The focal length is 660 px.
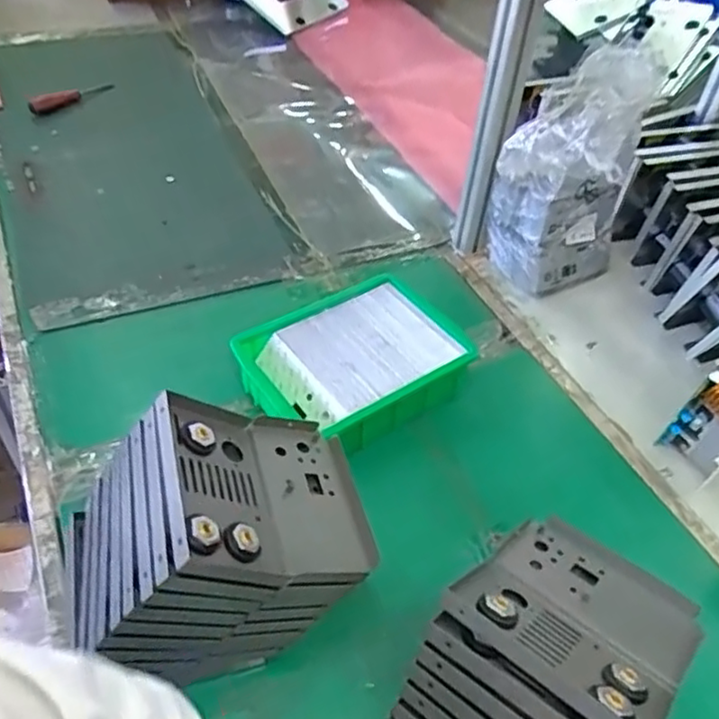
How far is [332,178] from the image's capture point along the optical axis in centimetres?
115.9

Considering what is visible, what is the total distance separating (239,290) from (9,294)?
1.005 ft

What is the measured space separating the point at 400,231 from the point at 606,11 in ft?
2.84

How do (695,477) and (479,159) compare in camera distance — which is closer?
(695,477)

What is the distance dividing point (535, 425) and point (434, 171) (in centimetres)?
82.6

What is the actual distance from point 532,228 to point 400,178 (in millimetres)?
361

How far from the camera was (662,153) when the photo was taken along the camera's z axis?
103.6cm

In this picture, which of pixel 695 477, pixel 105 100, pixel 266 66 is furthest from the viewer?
pixel 266 66

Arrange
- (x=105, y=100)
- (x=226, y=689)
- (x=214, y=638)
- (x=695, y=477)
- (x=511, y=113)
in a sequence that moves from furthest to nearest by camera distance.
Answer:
(x=105, y=100)
(x=511, y=113)
(x=695, y=477)
(x=226, y=689)
(x=214, y=638)

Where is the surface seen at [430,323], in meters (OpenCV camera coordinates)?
(0.087, -0.044, 0.814)

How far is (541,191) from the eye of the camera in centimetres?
91.0

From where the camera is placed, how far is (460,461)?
0.80 metres

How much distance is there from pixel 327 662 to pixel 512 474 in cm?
33.3

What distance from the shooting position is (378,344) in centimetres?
77.3

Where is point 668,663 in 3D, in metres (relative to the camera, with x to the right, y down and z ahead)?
(0.228, 0.224, 0.487)

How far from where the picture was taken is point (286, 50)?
1701 mm

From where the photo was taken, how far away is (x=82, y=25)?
1.60 meters

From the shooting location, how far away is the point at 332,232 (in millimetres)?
1039

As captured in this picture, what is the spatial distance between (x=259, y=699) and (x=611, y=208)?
80.9 centimetres

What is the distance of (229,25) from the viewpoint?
172.3cm

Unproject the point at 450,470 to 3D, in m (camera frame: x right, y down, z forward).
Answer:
(0.109, 0.133, 0.791)

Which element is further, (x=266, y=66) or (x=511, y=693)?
(x=266, y=66)

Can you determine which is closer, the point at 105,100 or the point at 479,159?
the point at 479,159
